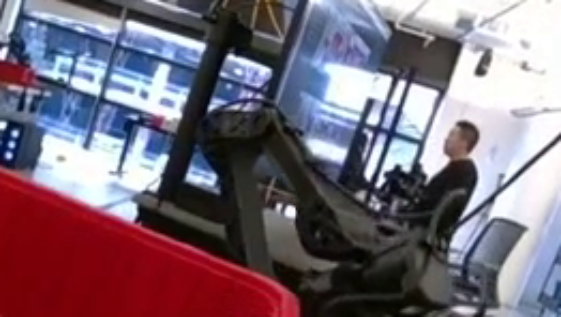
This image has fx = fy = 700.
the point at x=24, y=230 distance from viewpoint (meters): 0.669
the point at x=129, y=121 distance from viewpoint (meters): 6.093
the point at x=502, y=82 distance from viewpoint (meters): 5.979
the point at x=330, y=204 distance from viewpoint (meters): 0.770
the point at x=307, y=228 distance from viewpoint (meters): 0.768
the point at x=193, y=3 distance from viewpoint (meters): 6.343
